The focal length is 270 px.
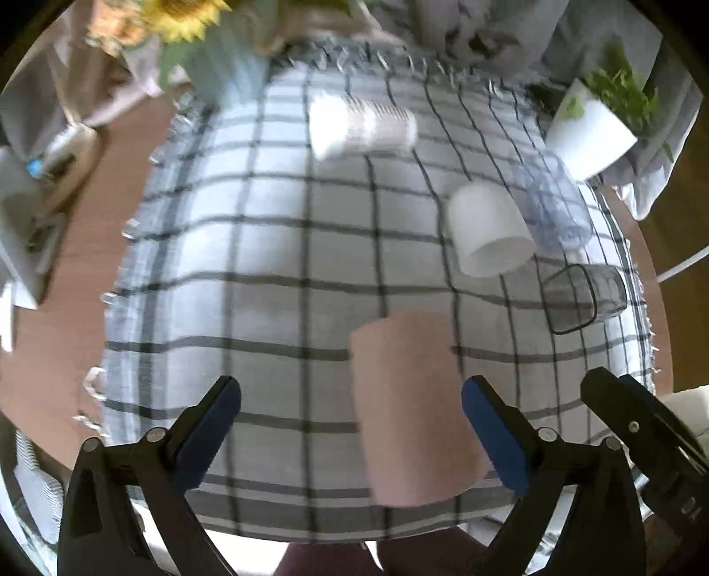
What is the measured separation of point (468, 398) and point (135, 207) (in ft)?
1.126

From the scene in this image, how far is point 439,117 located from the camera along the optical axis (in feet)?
0.981

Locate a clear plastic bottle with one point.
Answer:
(554, 200)

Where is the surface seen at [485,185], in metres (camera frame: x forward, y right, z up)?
(0.188, 0.109, 0.093)

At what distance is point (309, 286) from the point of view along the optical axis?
207mm

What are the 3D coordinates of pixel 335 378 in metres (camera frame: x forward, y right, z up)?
(0.188, -0.011, -0.055)

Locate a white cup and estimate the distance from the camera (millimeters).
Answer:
(488,230), 174 millimeters

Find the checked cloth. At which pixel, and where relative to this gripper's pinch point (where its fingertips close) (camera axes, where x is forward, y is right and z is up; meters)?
(266, 247), offset (0.082, -0.069, 0.078)

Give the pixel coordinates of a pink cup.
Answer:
(411,412)

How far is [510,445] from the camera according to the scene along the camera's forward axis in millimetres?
64

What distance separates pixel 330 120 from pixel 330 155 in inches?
1.49

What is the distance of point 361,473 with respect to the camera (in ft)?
0.552

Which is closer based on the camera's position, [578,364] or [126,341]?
[126,341]

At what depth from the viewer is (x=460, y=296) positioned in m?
0.217

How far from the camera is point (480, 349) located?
0.204 metres

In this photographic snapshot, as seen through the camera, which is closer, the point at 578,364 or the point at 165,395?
the point at 165,395

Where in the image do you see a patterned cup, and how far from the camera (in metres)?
[363, 128], 0.206 metres

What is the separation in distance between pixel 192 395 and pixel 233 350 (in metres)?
0.050

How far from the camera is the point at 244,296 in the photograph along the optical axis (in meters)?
0.199

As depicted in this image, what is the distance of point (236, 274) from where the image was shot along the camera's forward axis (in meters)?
0.204

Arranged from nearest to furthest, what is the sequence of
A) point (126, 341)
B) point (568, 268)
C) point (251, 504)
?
1. point (251, 504)
2. point (126, 341)
3. point (568, 268)

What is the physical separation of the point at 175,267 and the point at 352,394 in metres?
0.180

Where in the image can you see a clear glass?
(585, 297)
